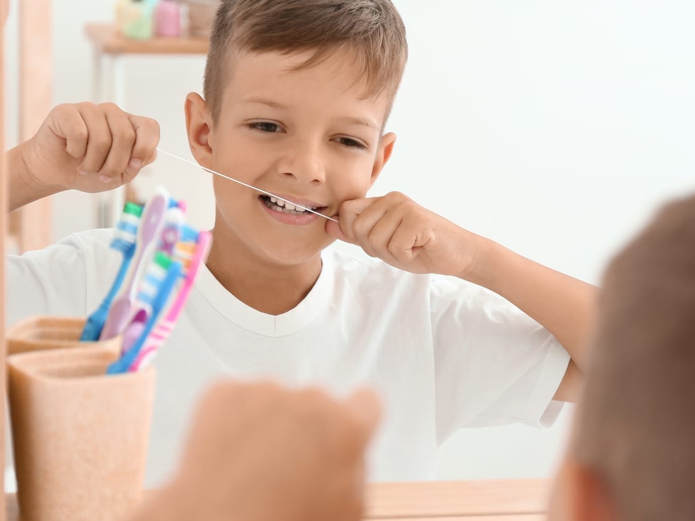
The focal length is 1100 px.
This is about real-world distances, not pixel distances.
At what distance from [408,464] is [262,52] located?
302 mm

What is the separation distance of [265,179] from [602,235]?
25cm

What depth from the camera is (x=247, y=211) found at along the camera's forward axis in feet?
2.49

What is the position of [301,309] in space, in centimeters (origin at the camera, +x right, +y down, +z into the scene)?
(-3, 3, 78)

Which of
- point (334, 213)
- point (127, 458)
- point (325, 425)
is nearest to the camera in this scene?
point (325, 425)

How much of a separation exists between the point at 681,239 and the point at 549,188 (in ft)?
1.49

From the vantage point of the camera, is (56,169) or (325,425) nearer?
(325,425)

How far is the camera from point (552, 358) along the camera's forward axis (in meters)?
0.81

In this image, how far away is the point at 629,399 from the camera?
359mm

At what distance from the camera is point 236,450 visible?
0.37m

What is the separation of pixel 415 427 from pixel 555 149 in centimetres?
23

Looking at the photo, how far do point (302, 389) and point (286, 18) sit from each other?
408 mm

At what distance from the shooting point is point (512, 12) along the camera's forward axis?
2.60 feet

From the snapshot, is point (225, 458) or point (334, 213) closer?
point (225, 458)

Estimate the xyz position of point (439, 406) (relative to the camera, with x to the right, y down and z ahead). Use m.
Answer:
(0.07, 0.11, 0.80)

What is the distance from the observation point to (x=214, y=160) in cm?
74

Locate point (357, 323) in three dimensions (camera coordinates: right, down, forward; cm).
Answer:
(1, 5, 79)

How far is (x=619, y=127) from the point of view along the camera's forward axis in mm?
821

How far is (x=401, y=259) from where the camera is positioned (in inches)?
30.7

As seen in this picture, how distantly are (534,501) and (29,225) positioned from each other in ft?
1.27

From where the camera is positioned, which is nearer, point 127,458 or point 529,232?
point 127,458

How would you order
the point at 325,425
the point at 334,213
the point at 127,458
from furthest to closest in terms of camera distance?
the point at 334,213 > the point at 127,458 > the point at 325,425

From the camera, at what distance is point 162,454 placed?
716 mm
